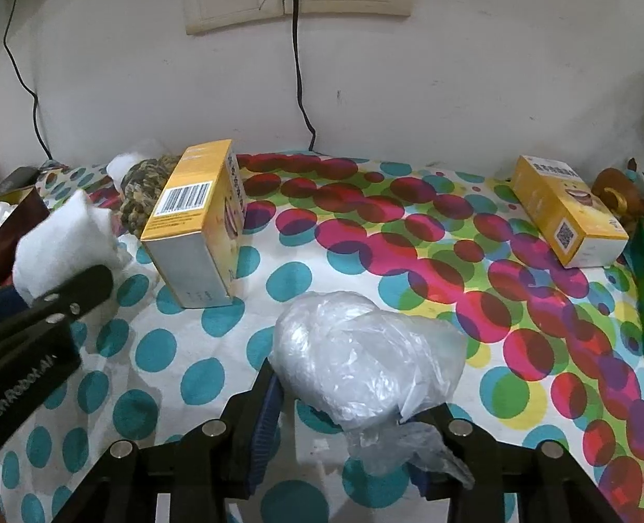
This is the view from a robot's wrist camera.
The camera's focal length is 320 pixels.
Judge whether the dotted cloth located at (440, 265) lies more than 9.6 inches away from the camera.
no

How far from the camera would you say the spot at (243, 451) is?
about 0.07 metres

